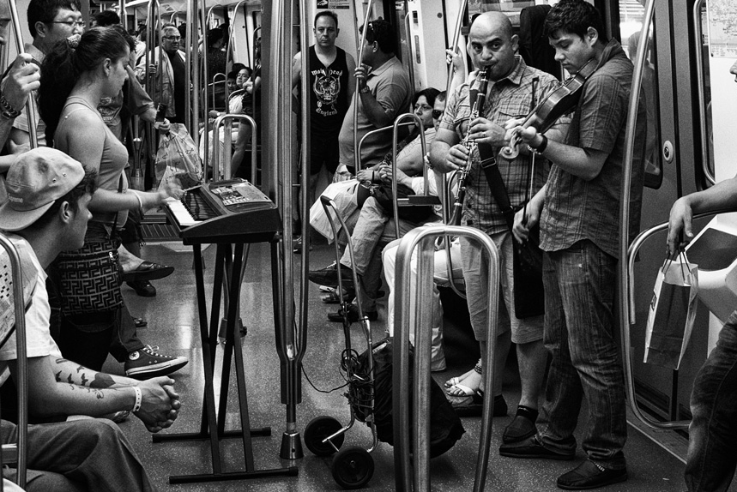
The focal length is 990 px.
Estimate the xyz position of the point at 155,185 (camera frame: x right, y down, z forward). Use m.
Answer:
(-1.69, -0.48, 7.81)

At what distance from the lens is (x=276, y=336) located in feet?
12.5

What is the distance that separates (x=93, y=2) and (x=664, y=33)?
451 centimetres

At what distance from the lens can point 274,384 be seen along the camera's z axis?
16.5 feet

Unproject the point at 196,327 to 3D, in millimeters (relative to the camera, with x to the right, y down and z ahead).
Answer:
(-1066, 506, 6097)

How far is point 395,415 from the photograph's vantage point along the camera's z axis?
256 centimetres

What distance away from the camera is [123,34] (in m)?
4.39

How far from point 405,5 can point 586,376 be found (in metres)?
3.30

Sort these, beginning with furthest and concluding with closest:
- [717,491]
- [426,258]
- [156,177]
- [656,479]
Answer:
[156,177] → [656,479] → [717,491] → [426,258]

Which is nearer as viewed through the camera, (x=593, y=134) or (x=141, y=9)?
(x=593, y=134)

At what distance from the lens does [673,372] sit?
396cm

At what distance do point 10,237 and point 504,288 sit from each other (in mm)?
2101

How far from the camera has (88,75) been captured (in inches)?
167

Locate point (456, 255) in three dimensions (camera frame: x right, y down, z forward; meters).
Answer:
(0.45, 0.05, 5.08)

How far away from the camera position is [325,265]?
277 inches

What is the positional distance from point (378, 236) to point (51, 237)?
3000 mm

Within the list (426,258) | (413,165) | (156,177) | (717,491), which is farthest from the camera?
(156,177)

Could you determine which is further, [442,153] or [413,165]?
[413,165]

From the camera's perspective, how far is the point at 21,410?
2.50 metres

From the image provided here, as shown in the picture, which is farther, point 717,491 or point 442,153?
point 442,153

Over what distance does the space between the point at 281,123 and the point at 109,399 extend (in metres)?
1.27

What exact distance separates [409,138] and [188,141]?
1.37m

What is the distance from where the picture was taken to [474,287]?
432 cm
